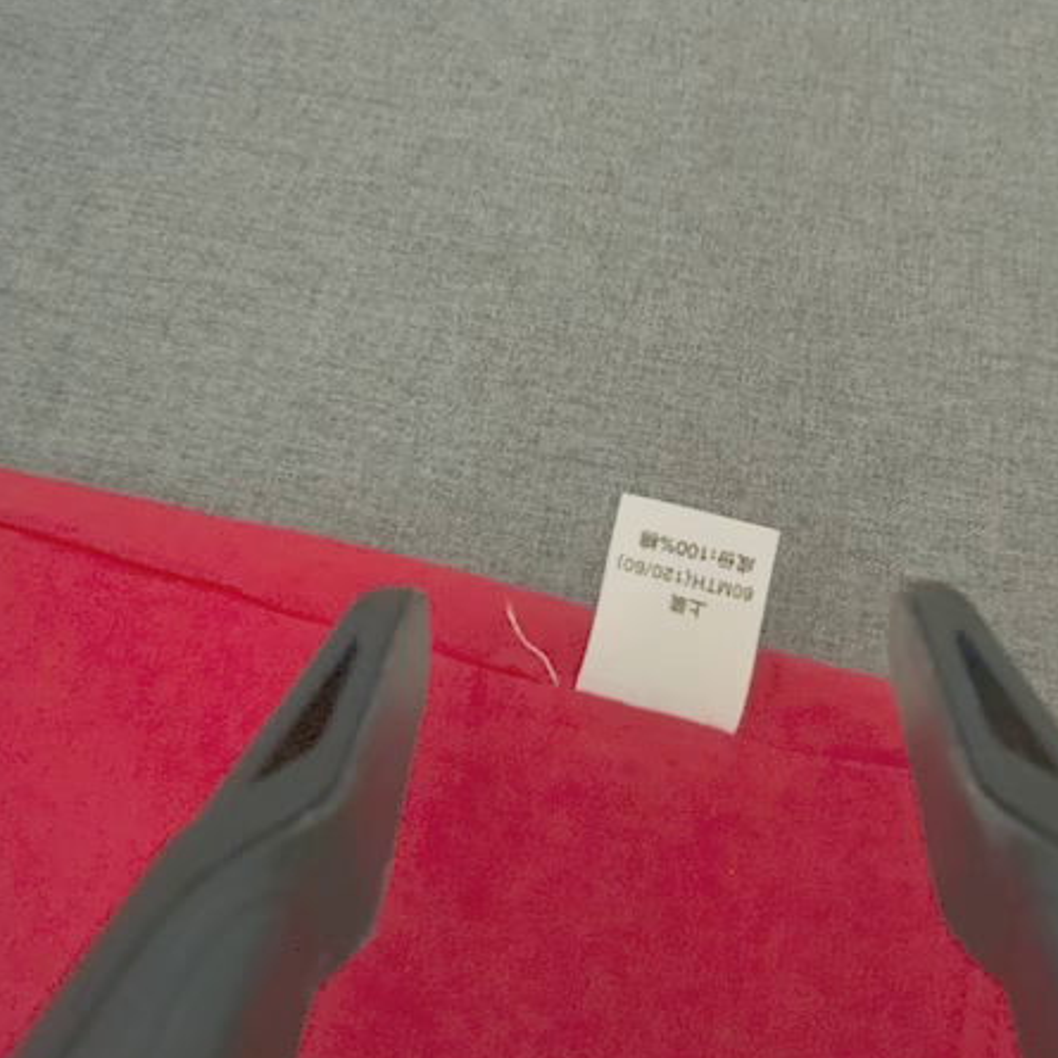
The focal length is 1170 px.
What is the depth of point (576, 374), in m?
0.204
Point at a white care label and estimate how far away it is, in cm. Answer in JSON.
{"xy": [683, 595], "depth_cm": 18.4}
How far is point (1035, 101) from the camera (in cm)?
24.6
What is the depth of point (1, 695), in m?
0.169
